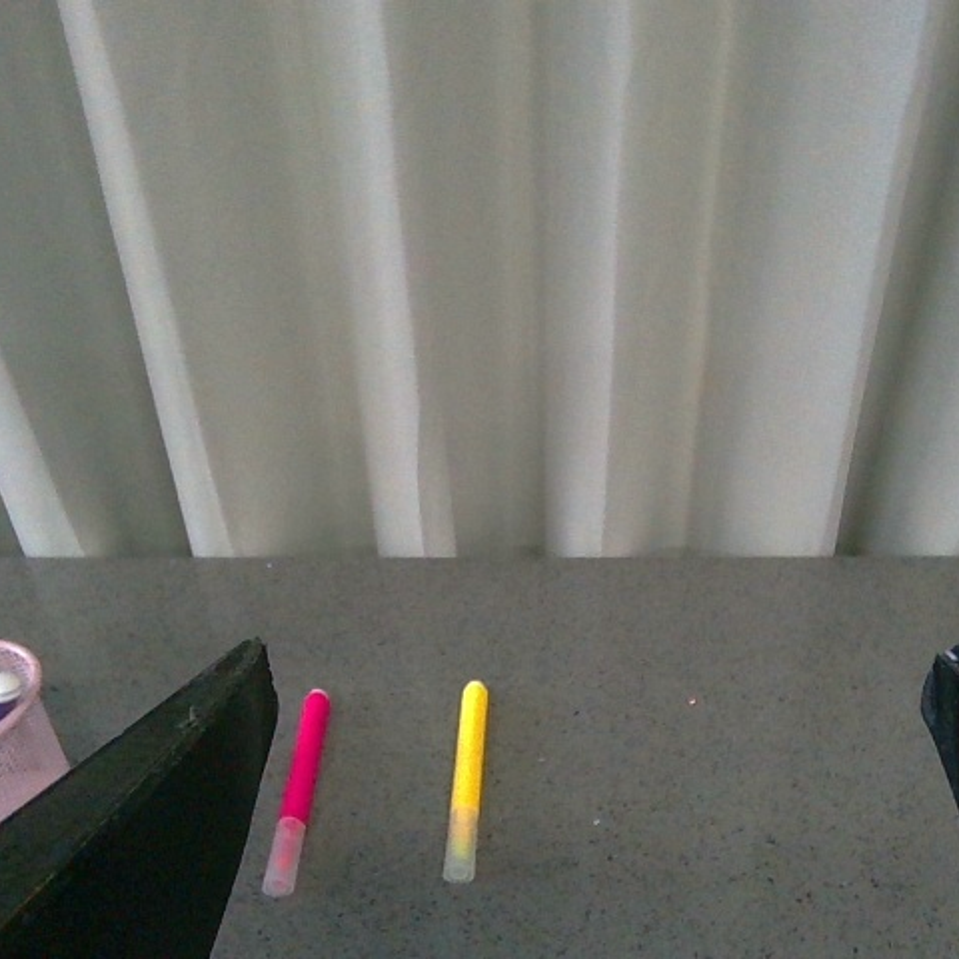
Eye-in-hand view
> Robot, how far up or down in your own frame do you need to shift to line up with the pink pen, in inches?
down by 11.2 in
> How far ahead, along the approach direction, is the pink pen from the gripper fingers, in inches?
8.1 in
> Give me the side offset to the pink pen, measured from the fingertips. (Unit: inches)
left by 5.1 in
